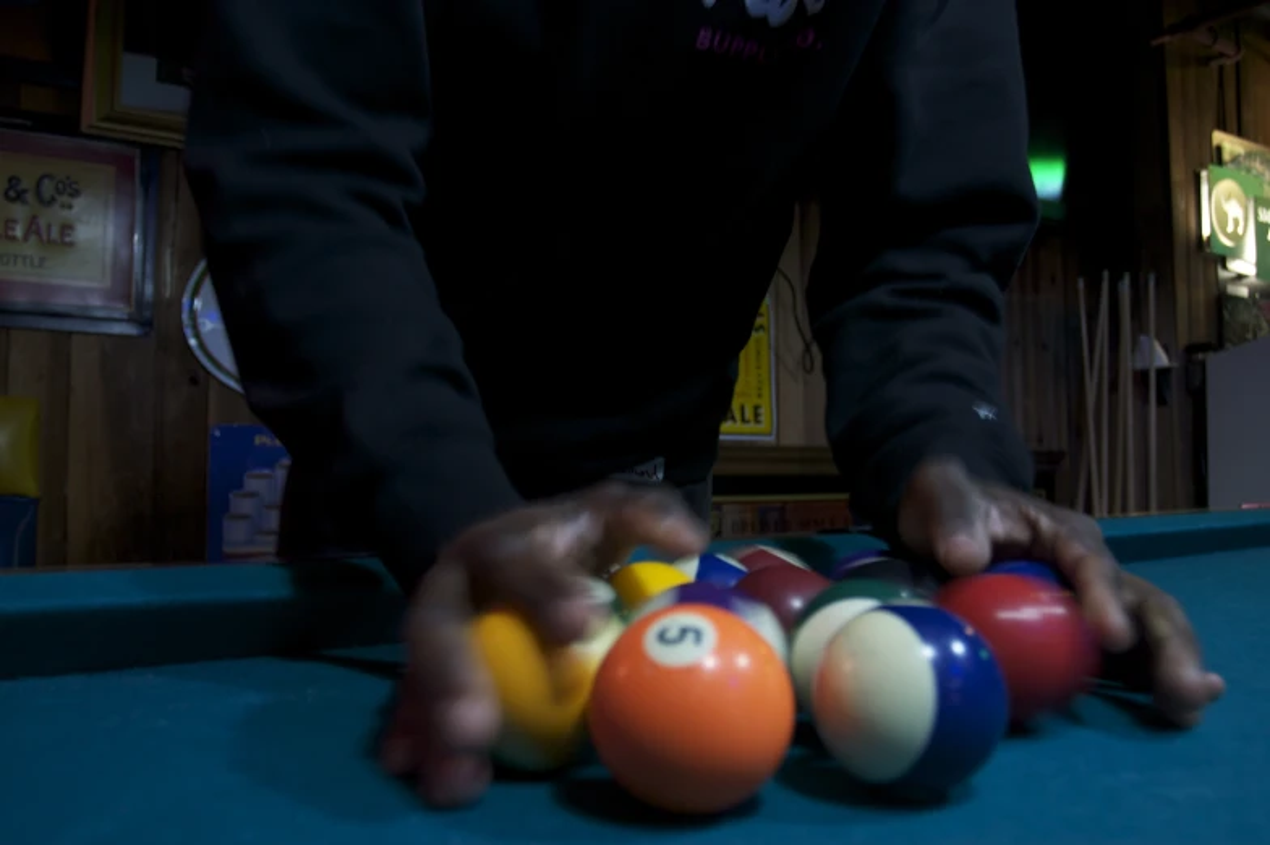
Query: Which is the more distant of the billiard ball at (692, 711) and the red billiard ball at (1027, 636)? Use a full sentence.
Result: Given the billiard ball at (692, 711) and the red billiard ball at (1027, 636), the farther one from the lens is the red billiard ball.
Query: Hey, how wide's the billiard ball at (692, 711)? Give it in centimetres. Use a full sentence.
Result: The billiard ball at (692, 711) has a width of 5.7 cm.
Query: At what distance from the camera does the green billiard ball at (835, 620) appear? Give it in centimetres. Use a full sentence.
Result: Relative to the camera, the green billiard ball at (835, 620) sits at a depth of 45.1 cm.
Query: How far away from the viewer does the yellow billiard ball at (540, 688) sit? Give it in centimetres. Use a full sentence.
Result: The z-distance from the camera to the yellow billiard ball at (540, 688) is 39.4 cm.
